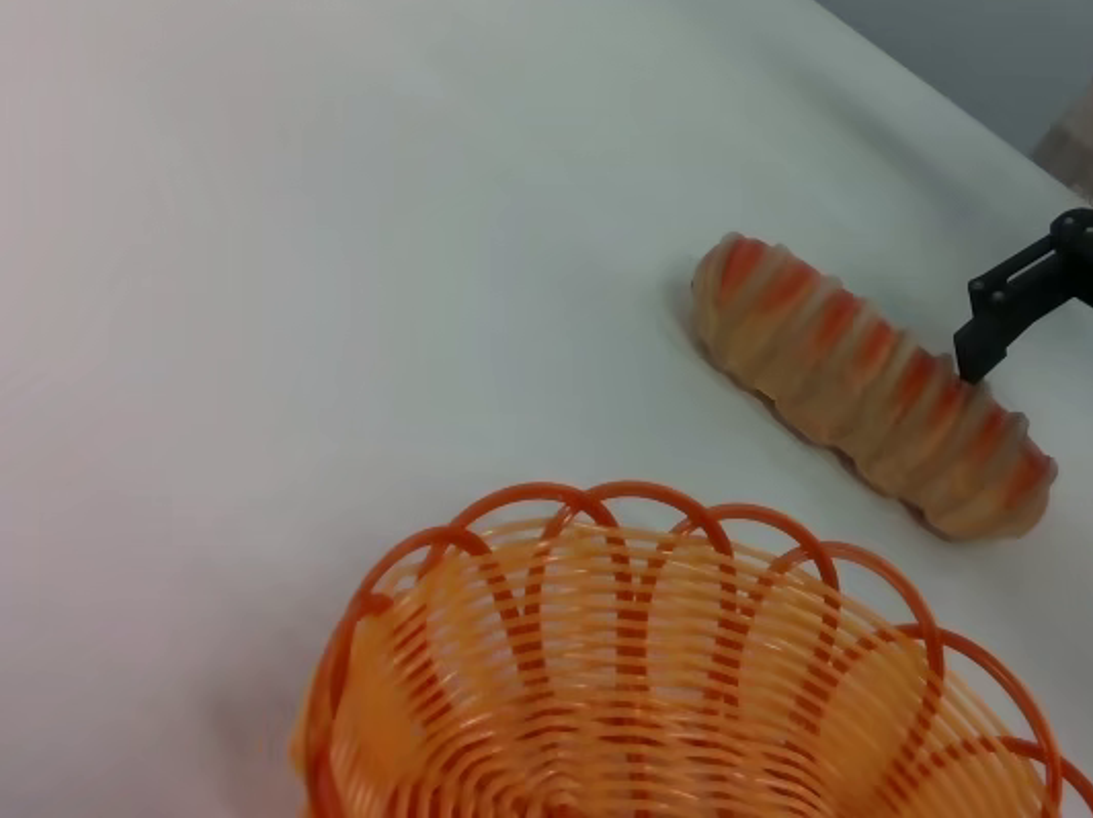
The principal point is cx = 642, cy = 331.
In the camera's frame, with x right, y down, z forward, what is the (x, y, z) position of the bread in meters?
0.091, 0.034, 0.398
